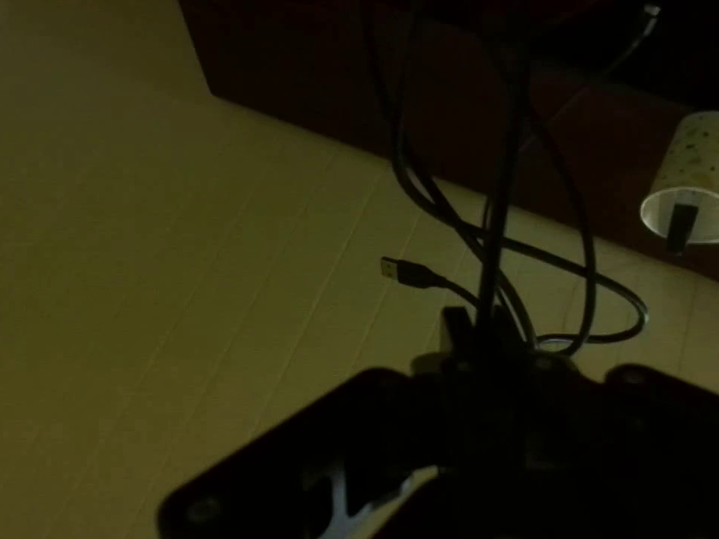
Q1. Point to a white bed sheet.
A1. I can't tell, because I don't see any white bed sheet.

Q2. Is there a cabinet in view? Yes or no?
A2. yes

